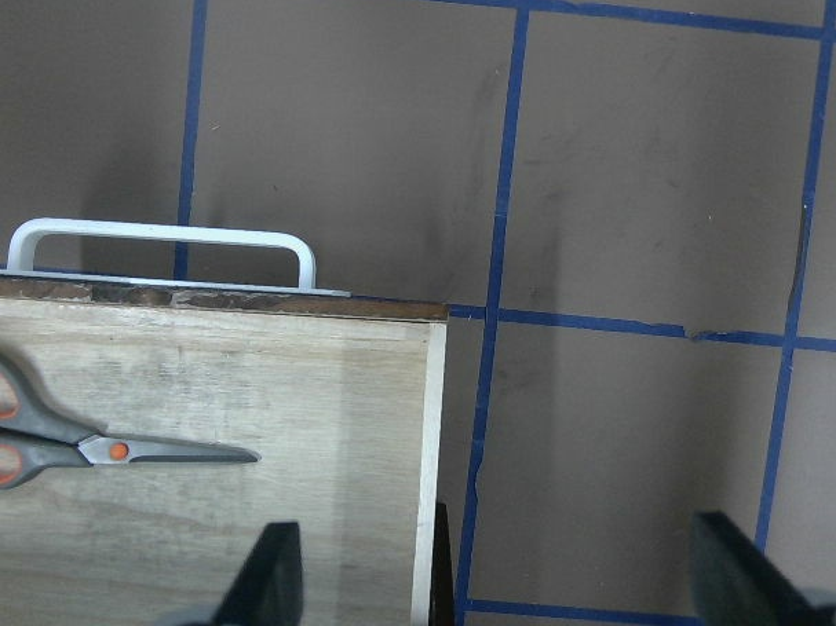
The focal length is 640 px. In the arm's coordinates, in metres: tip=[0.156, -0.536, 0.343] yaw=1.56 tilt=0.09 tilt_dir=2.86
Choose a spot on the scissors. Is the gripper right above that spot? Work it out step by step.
Scissors: pixel (42, 439)
Going straight down, the gripper lands at: (452, 365)
Offset right in the picture ≈ -0.245 m
Offset up in the picture ≈ -0.023 m
Picture right, in the arm's axes = (cos(yaw), sin(yaw)) = (cos(1.56), sin(1.56)) = (0.011, 1.000)
Picture up, in the arm's axes = (-sin(yaw), cos(yaw)) = (-1.000, 0.011)
Move = offset right × picture right + offset up × picture up = -0.245 × (0.011, 1.000) + (-0.023) × (-1.000, 0.011) = (0.020, -0.245) m
Target = tip + move = (0.156, -0.536) + (0.020, -0.245) = (0.176, -0.781) m
Length of the move = √(0.020² + (-0.245)²) = 0.246 m
Lined up (within 0.02 m)? 0.246 ≥ 0.02, so no
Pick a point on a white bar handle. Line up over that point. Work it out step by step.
White bar handle: pixel (22, 246)
Going straight down, the gripper lands at: (452, 365)
Offset right in the picture ≈ -0.238 m
Offset up in the picture ≈ 0.088 m
Picture right, in the arm's axes = (cos(yaw), sin(yaw)) = (cos(1.56), sin(1.56)) = (0.011, 1.000)
Picture up, in the arm's axes = (-sin(yaw), cos(yaw)) = (-1.000, 0.011)
Move = offset right × picture right + offset up × picture up = -0.238 × (0.011, 1.000) + 0.088 × (-1.000, 0.011) = (-0.091, -0.237) m
Target = tip + move = (0.156, -0.536) + (-0.091, -0.237) = (0.065, -0.773) m
Length of the move = √((-0.091)² + (-0.237)²) = 0.254 m
Lined up before moving (within 0.02 m)? 0.254 ≥ 0.02, so no
